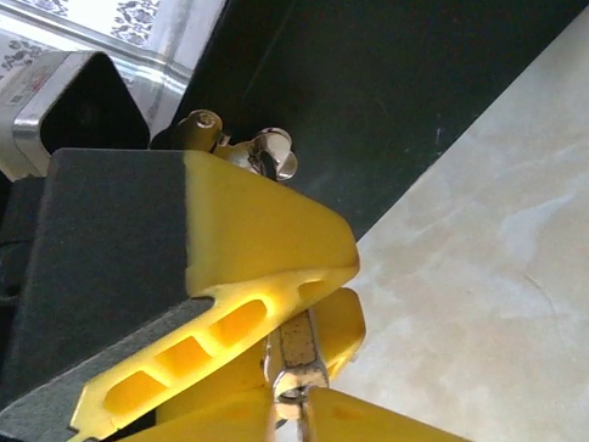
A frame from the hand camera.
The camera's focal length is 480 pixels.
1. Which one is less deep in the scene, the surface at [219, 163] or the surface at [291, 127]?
the surface at [219, 163]
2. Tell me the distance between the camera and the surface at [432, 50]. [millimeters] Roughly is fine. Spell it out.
one hundred twenty-eight millimetres
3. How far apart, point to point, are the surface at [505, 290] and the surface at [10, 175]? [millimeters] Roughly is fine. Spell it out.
one hundred forty-seven millimetres
